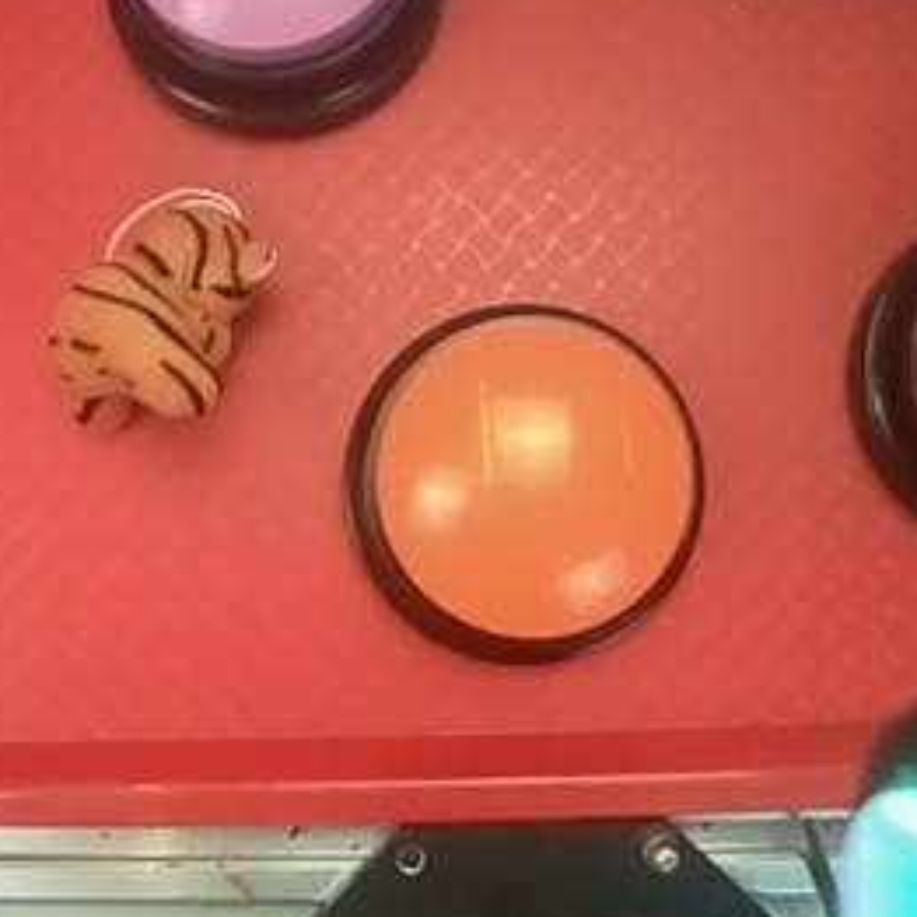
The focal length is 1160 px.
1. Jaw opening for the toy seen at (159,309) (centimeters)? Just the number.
4
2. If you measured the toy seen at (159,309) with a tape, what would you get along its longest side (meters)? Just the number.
0.06
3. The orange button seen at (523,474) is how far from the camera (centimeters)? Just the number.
27
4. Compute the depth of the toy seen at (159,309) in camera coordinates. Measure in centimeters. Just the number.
27
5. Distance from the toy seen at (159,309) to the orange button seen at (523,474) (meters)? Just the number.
0.09
